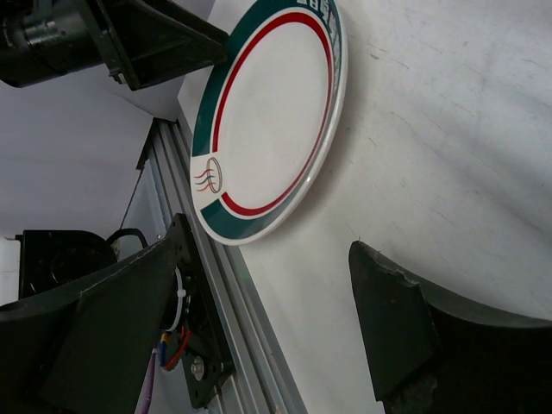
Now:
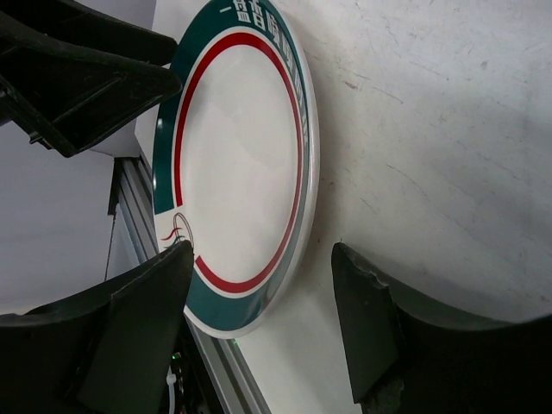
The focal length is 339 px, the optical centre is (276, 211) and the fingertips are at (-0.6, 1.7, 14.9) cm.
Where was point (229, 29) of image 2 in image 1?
[285, 10]
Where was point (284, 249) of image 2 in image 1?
[301, 175]
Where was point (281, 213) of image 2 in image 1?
[302, 153]
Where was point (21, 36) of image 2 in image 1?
out of view
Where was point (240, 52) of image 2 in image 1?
[290, 28]
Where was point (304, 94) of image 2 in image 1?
[340, 54]
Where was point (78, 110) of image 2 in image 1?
[150, 56]
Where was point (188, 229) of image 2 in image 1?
[218, 171]
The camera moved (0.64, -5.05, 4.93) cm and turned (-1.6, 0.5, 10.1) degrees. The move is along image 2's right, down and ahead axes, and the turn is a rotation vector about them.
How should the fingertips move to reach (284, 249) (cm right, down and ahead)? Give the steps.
In image 1: (301, 175)
Lens distortion: small
With the camera's turn undone = (301, 175) rotated by (1.6, -0.5, -10.1) degrees = (291, 162)
Disparity in y = 162 − 249 = -87 px
Pixels from centre = 162 − 211 = -49 px
Depth = (focal length × move down − pixels from centre × move ahead) ÷ disparity = (339 × (-5.05) − (-49) × 4.93) ÷ (-87) = (-1711.95 − (-241.57)) ÷ (-87) = -1470.38 ÷ (-87) = 16.9 cm
Right of the camera = (x − centre x) × depth ÷ focal length = (284 − 276) × 16.9 ÷ 339 = 0.4 cm
Down from the camera = (y − centre y) × depth ÷ focal length = (249 − 211) × 16.9 ÷ 339 = 1.9 cm
From the fingertips = (right, down, depth) − fingertips = (0.4, 1.9, 16.9) − (-0.6, 1.7, 14.9) = (1.0, 0.2, 2.0) cm
Would closing now pinch that exact spot? maybe
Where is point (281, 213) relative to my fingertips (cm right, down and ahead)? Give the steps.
In image 1: (302, 153)
Lens distortion: small
With the camera's turn undone = (302, 153) rotated by (1.6, -0.5, -10.1) degrees = (288, 140)
Disparity in y = 140 − 213 = -73 px
Pixels from centre = 140 − 211 = -71 px
Depth = (focal length × move down − pixels from centre × move ahead) ÷ disparity = (339 × (-5.05) − (-71) × 4.93) ÷ (-73) = (-1711.95 − (-350.03)) ÷ (-73) = -1361.92 ÷ (-73) = 18.7 cm
Right of the camera = (x − centre x) × depth ÷ focal length = (281 − 276) × 18.7 ÷ 339 = 0.3 cm
Down from the camera = (y − centre y) × depth ÷ focal length = (213 − 211) × 18.7 ÷ 339 = 0.1 cm
From the fingertips = (right, down, depth) − fingertips = (0.3, 0.1, 18.7) − (-0.6, 1.7, 14.9) = (0.9, -1.6, 3.8) cm
Would closing now pinch that exact spot? no
